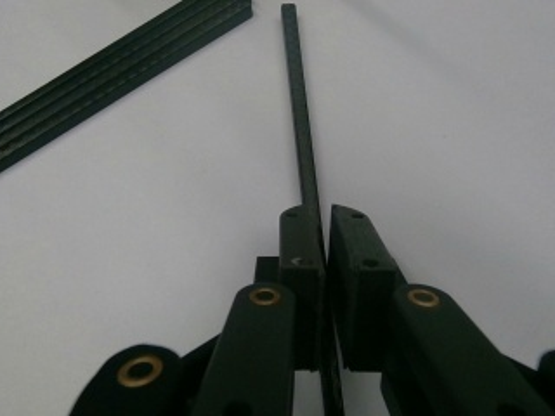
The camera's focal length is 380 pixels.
Quick one: depth of the spot at pixel (85,97) in inches? Approx. 5.7 inches.
how far away is the thin black rod located at (299,104) from the camera in this shot
[inches] Approx. 5.5 inches.
Is the camera closer to the spot at pixel (488,40) than to the spot at pixel (500,222)? Answer yes or no. No.
